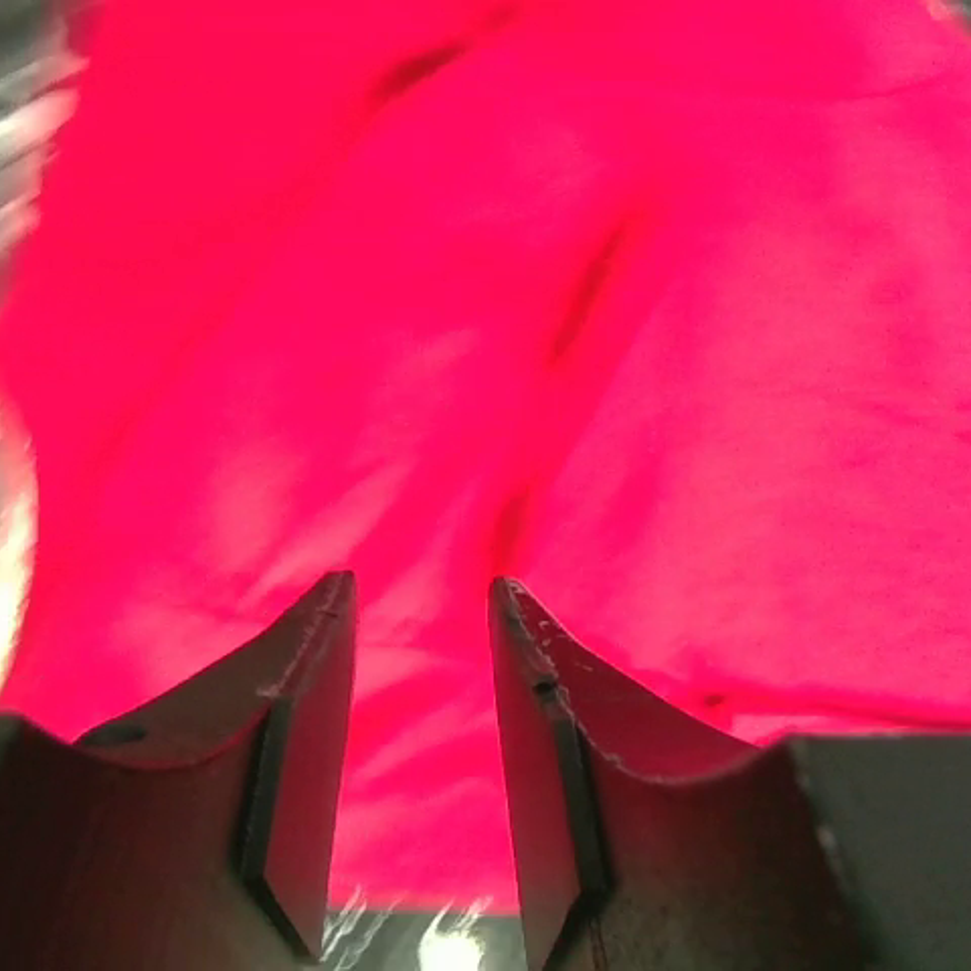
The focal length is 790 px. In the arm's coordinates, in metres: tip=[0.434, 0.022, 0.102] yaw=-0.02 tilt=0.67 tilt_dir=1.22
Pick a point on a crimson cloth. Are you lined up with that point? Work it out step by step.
Crimson cloth: pixel (656, 312)
Spot straight below the gripper: (350, 488)
Offset right in the image ≈ 0.093 m
Offset up in the image ≈ 0.052 m
Image right, in the arm's axes = (cos(yaw), sin(yaw)) = (cos(-0.02), sin(-0.02)) = (1.000, -0.020)
Image up, in the arm's axes = (-sin(yaw), cos(yaw)) = (0.020, 1.000)
Move = offset right * image right + offset up * image up = 0.093 * (1.000, -0.020) + 0.052 * (0.020, 1.000) = (0.094, 0.050) m
Goal = tip + move = (0.434, 0.022) + (0.094, 0.050) = (0.528, 0.072) m
Distance to move = sqrt(0.094^2 + 0.050^2) = 0.106 m
Lined up (within 0.02 m)? 0.106 >= 0.02, so no
